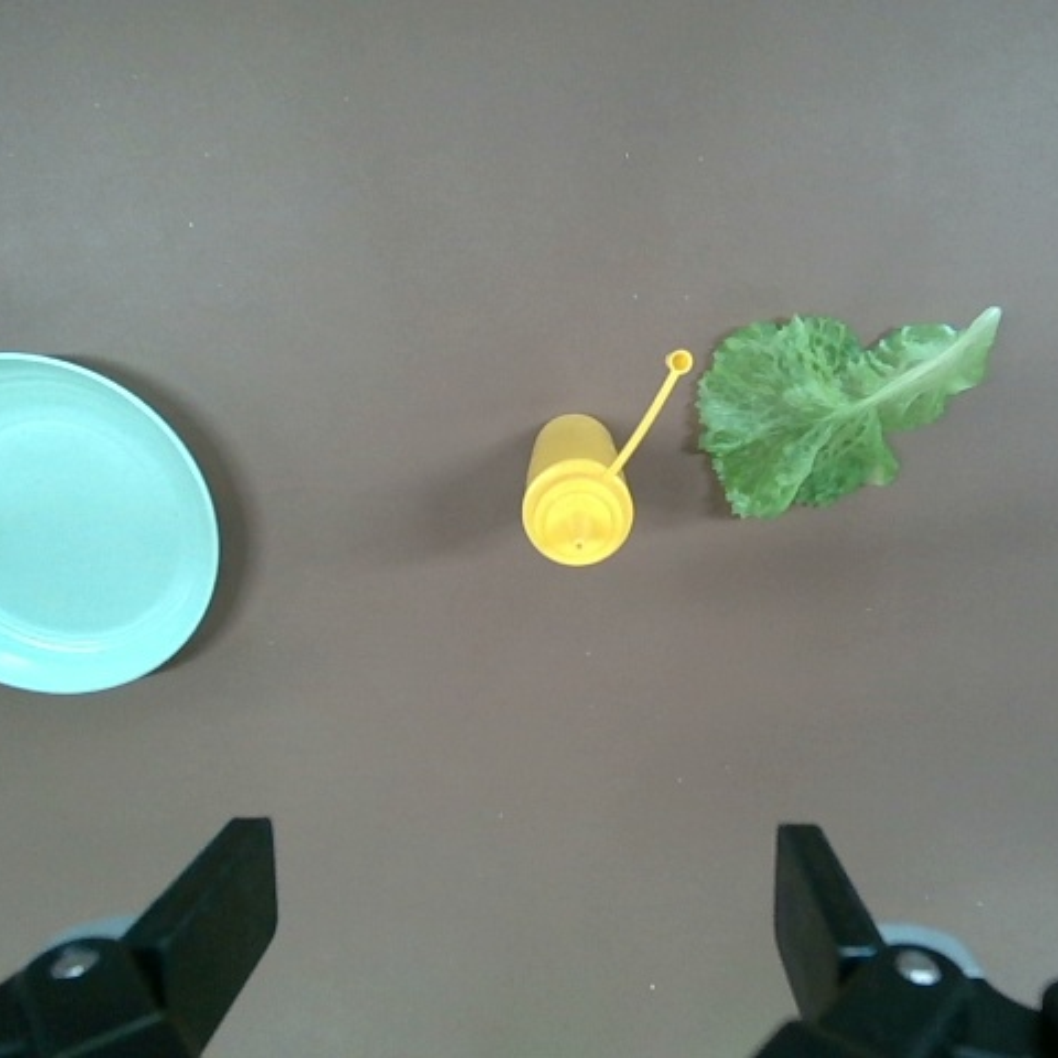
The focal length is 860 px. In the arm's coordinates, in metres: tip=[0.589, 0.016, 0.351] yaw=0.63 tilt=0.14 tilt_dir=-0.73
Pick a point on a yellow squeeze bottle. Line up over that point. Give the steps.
Yellow squeeze bottle: pixel (576, 512)
Where the gripper would land: (544, 555)
Gap right in the image ≈ 0.014 m
Gap up in the image ≈ 0.019 m
Image right, in the arm's axes = (cos(yaw), sin(yaw)) = (cos(0.63), sin(0.63)) = (0.808, 0.589)
Image up, in the arm's axes = (-sin(yaw), cos(yaw)) = (-0.589, 0.808)
Move = gap right · image right + gap up · image up = 0.014 · (0.808, 0.589) + 0.019 · (-0.589, 0.808) = (0.000, 0.024) m
Goal = tip + move = (0.589, 0.016) + (0.000, 0.024) = (0.589, 0.040) m
Length of the move = √(0.000² + 0.024²) = 0.024 m
Lined up before the move (within 0.02 m)? 0.024 ≥ 0.02, so no
